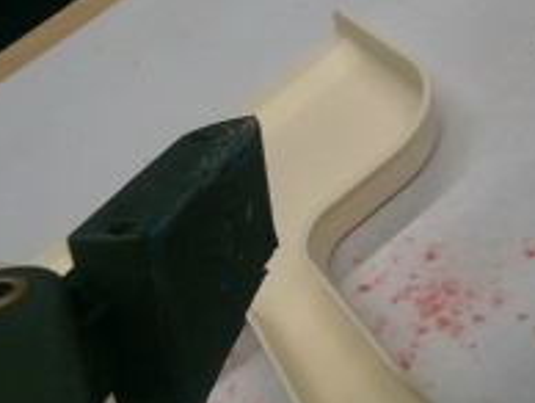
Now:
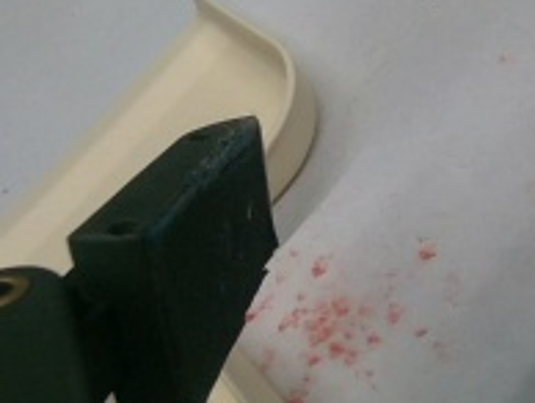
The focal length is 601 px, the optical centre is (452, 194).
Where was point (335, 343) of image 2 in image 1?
[442, 318]
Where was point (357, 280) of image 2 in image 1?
[466, 267]
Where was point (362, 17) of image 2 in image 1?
[484, 51]
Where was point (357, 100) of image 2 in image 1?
[475, 119]
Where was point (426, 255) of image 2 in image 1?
[531, 253]
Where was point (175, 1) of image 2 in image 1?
[312, 20]
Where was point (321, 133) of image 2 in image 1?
[440, 143]
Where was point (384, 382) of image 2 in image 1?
[486, 354]
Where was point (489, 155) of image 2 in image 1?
out of view
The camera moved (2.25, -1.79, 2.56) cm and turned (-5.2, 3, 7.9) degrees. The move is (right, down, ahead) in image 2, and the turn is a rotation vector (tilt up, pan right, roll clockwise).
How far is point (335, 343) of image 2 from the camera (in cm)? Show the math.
Match in image 1: (442, 318)
Lens distortion: small
With the camera's turn undone = (442, 318) rotated by (5.2, -3, -7.9) degrees = (424, 265)
Disparity in x = 424 - 335 = 89 px
Pixels from centre = 424 - 452 = -28 px
Depth = (focal length * move right - pixels from centre * move ahead) / disparity = (601 * 2.25 - (-28) * 2.56) / 89 = (1352.25 - (-71.68)) / 89 = 1423.93 / 89 = 16.0 cm
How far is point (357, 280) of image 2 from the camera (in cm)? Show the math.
Match in image 1: (466, 267)
Lens distortion: small
With the camera's turn undone = (466, 267) rotated by (5.2, -3, -7.9) degrees = (441, 212)
Disparity in x = 441 - 357 = 84 px
Pixels from centre = 441 - 452 = -11 px
Depth = (focal length * move right - pixels from centre * move ahead) / disparity = (601 * 2.25 - (-11) * 2.56) / 84 = (1352.25 - (-28.16)) / 84 = 1380.41 / 84 = 16.4 cm
